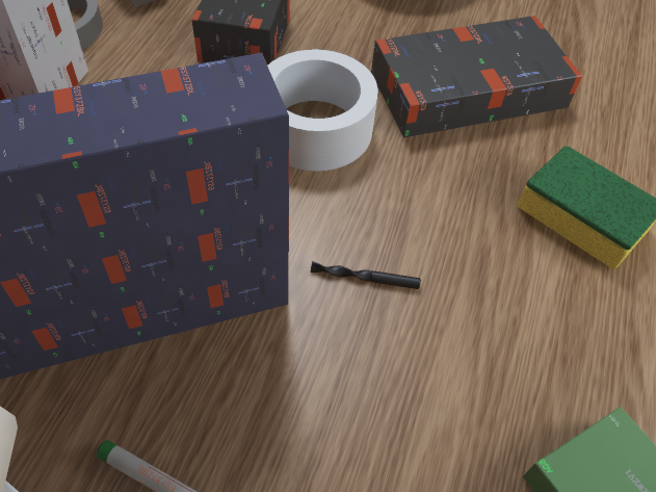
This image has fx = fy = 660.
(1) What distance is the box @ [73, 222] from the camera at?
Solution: It's roughly 35.4 cm from the lens.
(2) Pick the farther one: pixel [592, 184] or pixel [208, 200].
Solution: Pixel [592, 184] is deeper.
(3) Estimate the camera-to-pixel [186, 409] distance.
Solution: It's about 44.6 cm away.
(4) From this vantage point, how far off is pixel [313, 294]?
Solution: It's about 50.5 cm away.
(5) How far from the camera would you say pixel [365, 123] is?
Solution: About 56.3 cm.
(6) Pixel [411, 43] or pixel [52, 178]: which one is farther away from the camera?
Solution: pixel [411, 43]
